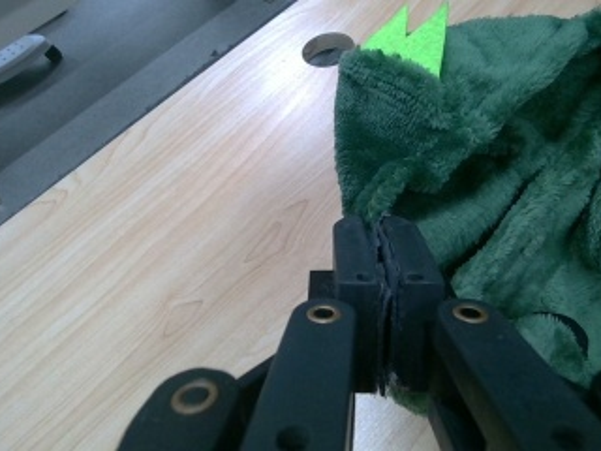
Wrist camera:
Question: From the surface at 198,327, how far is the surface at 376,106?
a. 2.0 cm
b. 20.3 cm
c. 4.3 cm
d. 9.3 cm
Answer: b.

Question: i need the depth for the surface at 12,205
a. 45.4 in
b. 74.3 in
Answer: a.

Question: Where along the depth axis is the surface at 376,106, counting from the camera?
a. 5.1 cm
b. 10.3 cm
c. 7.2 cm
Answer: b.

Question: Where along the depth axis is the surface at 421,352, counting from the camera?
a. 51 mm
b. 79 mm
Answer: b.

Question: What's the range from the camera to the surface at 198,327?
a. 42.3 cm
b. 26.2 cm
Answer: b.

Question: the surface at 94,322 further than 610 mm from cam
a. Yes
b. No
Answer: b.

